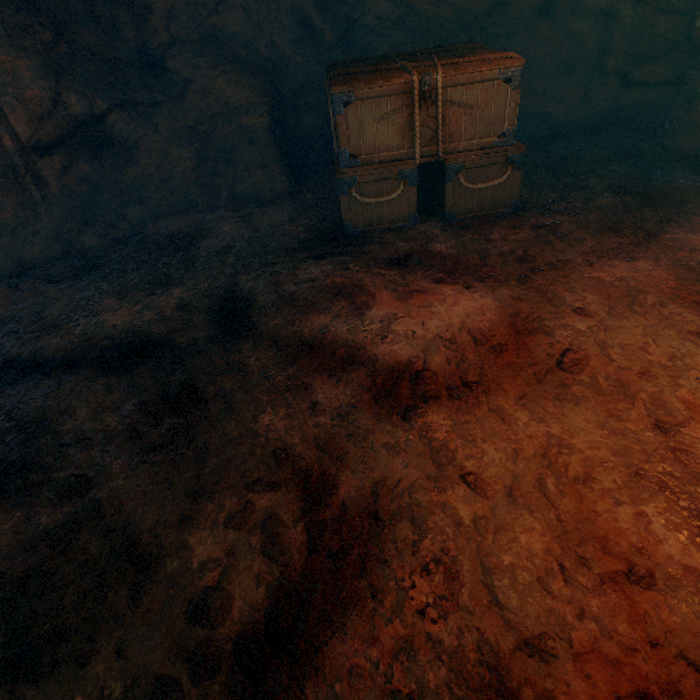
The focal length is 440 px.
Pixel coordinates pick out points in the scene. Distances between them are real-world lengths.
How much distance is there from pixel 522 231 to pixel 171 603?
5003mm

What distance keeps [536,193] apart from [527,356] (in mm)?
3396

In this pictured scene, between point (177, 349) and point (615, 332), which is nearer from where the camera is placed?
point (615, 332)

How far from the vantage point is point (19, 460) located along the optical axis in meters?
3.31

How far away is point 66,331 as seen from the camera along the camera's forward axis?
4.54 meters

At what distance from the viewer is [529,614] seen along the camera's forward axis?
2.11 metres

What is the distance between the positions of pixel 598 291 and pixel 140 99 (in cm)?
722

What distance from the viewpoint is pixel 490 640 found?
2.05 m

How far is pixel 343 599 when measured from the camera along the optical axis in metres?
2.32

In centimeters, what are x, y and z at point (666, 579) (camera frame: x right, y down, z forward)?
(158, 114, 225)

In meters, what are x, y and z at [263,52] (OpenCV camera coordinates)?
(-1.53, -5.24, 7.54)

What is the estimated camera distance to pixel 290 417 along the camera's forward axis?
343 cm

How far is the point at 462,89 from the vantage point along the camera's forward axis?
184 inches

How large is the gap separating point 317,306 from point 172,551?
2.52 metres

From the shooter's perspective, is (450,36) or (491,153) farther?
(450,36)

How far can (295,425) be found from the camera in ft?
11.1

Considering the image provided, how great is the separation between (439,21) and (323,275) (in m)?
5.67

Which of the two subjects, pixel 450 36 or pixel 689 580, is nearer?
pixel 689 580

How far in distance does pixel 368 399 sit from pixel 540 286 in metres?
2.19

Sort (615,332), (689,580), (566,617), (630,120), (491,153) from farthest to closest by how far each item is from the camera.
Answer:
(630,120)
(491,153)
(615,332)
(689,580)
(566,617)

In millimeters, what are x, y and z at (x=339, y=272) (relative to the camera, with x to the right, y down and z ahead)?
(-114, -840, 4705)

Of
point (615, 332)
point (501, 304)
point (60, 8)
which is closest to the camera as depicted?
point (615, 332)

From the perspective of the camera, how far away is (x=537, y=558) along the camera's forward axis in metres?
2.32
